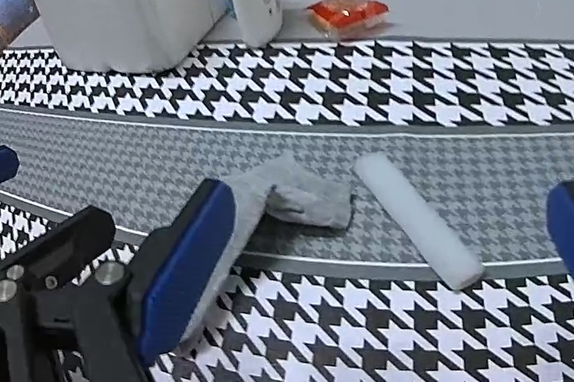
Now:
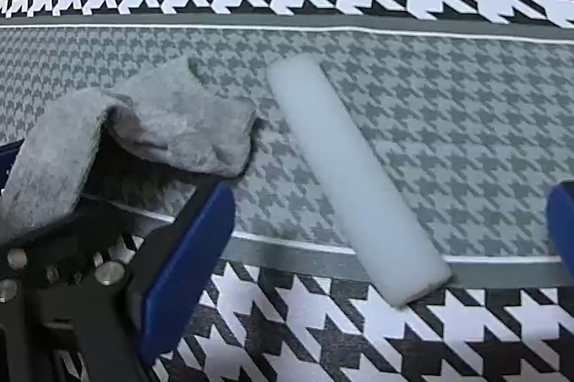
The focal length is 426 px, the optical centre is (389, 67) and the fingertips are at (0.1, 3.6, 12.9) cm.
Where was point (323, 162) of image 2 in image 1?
[401, 216]
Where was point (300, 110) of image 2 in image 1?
[381, 187]
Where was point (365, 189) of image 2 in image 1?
[431, 228]
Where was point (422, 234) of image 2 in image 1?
[466, 249]
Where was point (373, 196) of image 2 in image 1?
[436, 231]
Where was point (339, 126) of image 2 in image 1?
[409, 195]
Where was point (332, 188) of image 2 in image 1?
[410, 230]
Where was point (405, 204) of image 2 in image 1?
[454, 236]
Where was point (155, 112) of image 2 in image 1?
[290, 189]
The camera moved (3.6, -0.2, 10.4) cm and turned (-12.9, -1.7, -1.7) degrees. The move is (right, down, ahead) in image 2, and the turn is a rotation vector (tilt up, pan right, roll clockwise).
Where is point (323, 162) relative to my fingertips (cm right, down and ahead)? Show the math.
Match in image 1: (401, 216)
Lens distortion: small
Corrected for the turn = (401, 216) rotated by (12.9, 1.7, 1.7) degrees = (410, 115)
Parallax in x = 410 - 323 = 87 px
Pixels from centre = 410 - 389 = 21 px
Depth = (focal length * move right - pixels from centre * move ahead) / parallax = (426 * 3.6 - 21 * 10.4) / 87 = (1533.6 - 218.4) / 87 = 1315.2 / 87 = 15.1 cm
Right of the camera = (x - centre x) * depth / focal length = (323 - 389) * 15.1 / 426 = -2.3 cm
Down from the camera = (y - centre y) * depth / focal length = (162 - 67) * 15.1 / 426 = 3.4 cm
Offset = (right, down, depth) - fingertips = (-2.3, 3.4, 15.1) - (0.1, 3.6, 12.9) = (-2.4, -0.2, 2.2) cm
Would closing now pinch that exact spot? no
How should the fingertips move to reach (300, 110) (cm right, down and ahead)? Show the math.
Match in image 1: (381, 187)
Lens distortion: small
Corrected for the turn = (381, 187) rotated by (12.9, 1.7, 1.7) degrees = (392, 88)
Parallax in x = 392 - 300 = 92 px
Pixels from centre = 392 - 389 = 3 px
Depth = (focal length * move right - pixels from centre * move ahead) / parallax = (426 * 3.6 - 3 * 10.4) / 92 = (1533.6 - 31.2) / 92 = 1502.4 / 92 = 16.3 cm
Right of the camera = (x - centre x) * depth / focal length = (300 - 389) * 16.3 / 426 = -3.4 cm
Down from the camera = (y - centre y) * depth / focal length = (110 - 67) * 16.3 / 426 = 1.6 cm
Offset = (right, down, depth) - fingertips = (-3.4, 1.6, 16.3) - (0.1, 3.6, 12.9) = (-3.5, -2.0, 3.4) cm
Would closing now pinch that exact spot? no
